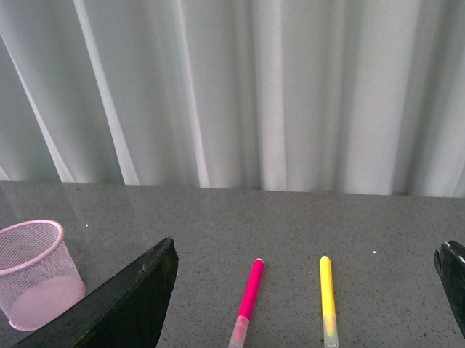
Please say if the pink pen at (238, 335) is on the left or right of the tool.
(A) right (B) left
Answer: B
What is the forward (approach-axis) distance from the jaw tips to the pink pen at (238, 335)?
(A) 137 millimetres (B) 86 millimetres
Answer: A
